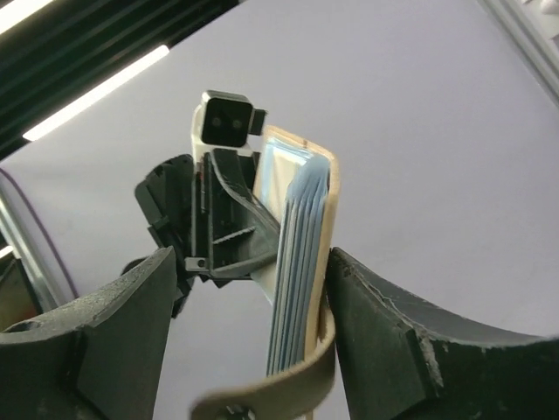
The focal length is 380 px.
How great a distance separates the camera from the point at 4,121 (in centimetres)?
233.3

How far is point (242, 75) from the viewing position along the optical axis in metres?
0.73

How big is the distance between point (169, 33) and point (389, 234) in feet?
7.85

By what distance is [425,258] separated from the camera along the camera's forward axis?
0.71 meters

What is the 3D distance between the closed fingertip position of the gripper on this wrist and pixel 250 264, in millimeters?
94

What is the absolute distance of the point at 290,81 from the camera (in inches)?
28.89

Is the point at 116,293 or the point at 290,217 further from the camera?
the point at 290,217

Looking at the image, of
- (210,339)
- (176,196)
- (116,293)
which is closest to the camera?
(116,293)

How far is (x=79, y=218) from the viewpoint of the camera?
2.382 ft

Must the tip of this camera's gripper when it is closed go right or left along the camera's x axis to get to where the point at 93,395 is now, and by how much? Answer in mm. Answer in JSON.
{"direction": "left", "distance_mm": 24}

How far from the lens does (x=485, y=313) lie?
70.6 cm

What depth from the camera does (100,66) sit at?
2426 mm

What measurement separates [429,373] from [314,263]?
0.06m

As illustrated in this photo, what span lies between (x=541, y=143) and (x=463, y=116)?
0.15 m

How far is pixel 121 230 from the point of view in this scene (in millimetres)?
722

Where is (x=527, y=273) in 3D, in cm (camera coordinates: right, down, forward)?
(44.8, 11.5, 71.1)

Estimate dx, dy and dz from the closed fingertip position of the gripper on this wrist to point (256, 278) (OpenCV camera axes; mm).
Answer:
(-4, 29, 105)

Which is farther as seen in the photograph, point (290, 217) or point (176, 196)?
point (176, 196)

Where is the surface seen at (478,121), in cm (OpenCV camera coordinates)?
(36.9, -16.5, 72.7)

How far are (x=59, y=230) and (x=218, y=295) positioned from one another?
348 mm

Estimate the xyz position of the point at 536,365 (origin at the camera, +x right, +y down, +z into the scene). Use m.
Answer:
(0.029, 0.017, 0.044)

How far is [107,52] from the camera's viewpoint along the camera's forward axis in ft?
7.82

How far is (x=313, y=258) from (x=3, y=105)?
2783mm

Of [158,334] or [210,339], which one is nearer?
[158,334]

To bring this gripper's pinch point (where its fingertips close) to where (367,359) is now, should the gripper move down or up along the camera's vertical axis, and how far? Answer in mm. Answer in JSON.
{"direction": "down", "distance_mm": 20}

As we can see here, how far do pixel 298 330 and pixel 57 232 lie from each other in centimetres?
75.5

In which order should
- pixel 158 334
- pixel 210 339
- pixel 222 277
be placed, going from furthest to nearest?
pixel 210 339
pixel 222 277
pixel 158 334
